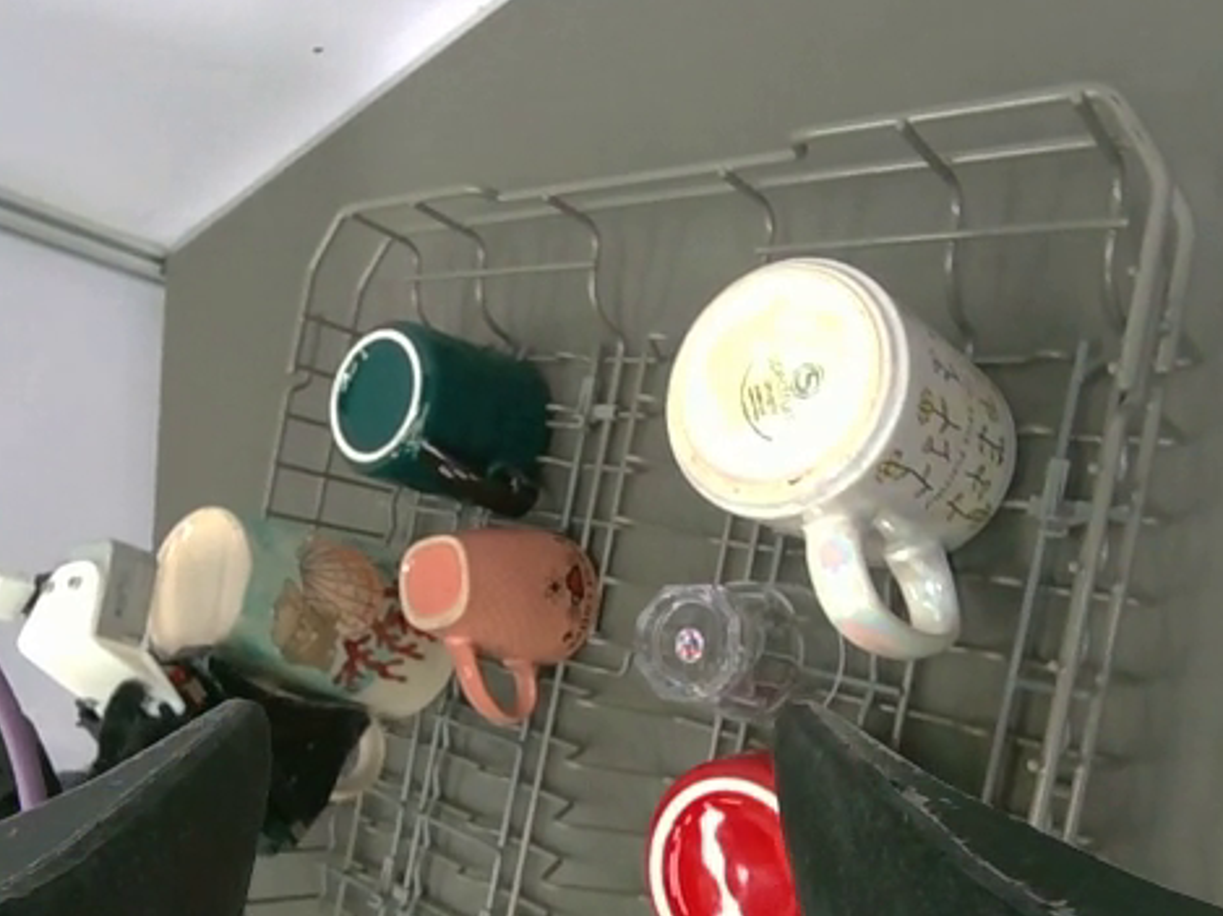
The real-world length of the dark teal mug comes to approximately 119 mm.
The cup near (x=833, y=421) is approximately 84 mm in width.
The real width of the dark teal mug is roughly 79 mm.
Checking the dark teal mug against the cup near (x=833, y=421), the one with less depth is the cup.
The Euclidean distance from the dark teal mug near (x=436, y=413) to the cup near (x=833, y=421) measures 243 mm.
